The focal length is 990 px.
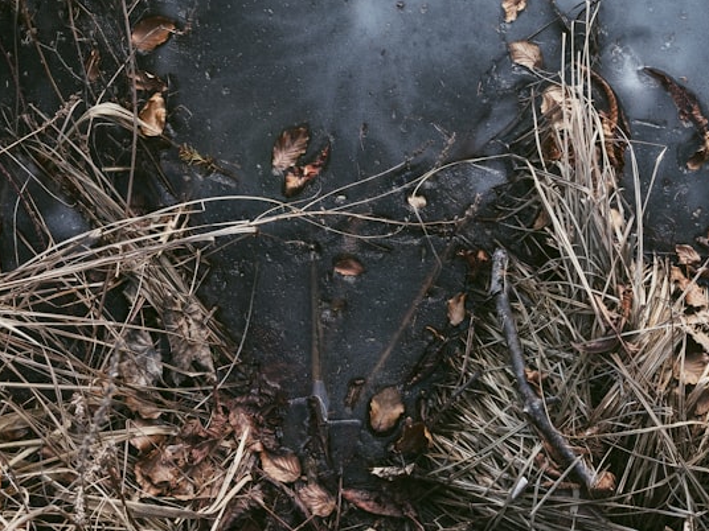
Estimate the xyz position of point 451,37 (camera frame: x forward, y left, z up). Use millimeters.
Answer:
(2480, -235, 556)

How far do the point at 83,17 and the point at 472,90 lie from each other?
96 cm

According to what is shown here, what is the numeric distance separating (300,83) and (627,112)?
80 cm

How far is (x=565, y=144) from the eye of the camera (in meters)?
2.35

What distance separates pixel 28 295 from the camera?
2.20m

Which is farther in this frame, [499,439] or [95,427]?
[499,439]

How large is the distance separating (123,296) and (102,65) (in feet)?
1.87

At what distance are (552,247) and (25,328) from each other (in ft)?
4.09

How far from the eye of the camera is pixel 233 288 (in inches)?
93.3

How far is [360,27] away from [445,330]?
0.78 m

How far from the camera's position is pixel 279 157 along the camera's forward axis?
2.42 meters

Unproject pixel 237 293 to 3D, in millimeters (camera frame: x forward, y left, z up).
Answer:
(2370, 283, -69)

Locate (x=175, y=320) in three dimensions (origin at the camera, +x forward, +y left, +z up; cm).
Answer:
(230, 42, -13)

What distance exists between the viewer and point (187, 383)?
2317 mm

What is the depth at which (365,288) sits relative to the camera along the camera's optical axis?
7.84ft

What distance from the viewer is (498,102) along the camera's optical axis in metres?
2.46

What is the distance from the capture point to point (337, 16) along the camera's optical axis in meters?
2.48

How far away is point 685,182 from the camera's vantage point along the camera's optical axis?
248 cm

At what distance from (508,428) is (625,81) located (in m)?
0.91

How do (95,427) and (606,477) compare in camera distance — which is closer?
(95,427)
